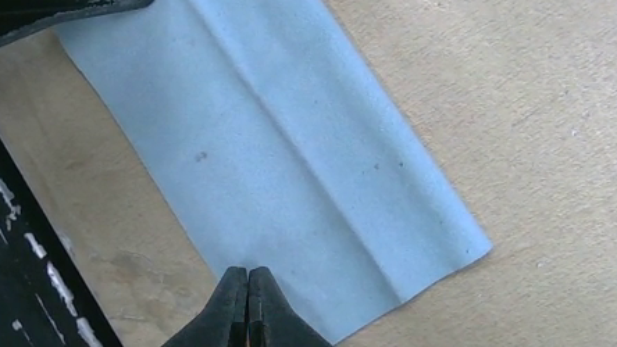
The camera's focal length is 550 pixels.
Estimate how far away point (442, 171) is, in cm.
14.1
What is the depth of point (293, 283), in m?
0.152
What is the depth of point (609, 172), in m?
0.132
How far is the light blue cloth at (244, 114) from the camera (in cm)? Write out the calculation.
True span ≈ 6.7 cm
Opposite edges: (153, 178), (349, 43)
Span in the image = √((349 − 153)² + (178 − 43)²) = 238 px
Distance from the camera = focal length × true span / span in the image = 550 × 6.7 / 238 = 15.5 cm
